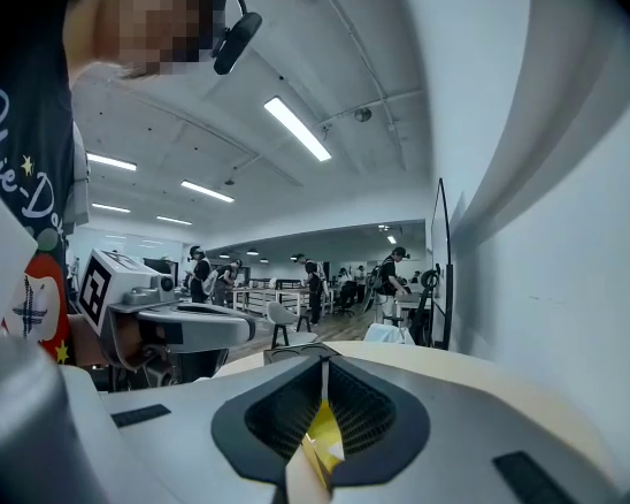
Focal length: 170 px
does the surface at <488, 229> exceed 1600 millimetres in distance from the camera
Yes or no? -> no
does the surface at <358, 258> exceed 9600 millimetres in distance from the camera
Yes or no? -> no
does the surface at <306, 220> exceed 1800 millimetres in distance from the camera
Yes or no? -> yes
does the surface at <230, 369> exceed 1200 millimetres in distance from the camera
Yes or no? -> no
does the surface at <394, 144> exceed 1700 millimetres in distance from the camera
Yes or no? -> yes
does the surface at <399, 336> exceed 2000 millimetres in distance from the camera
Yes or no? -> no
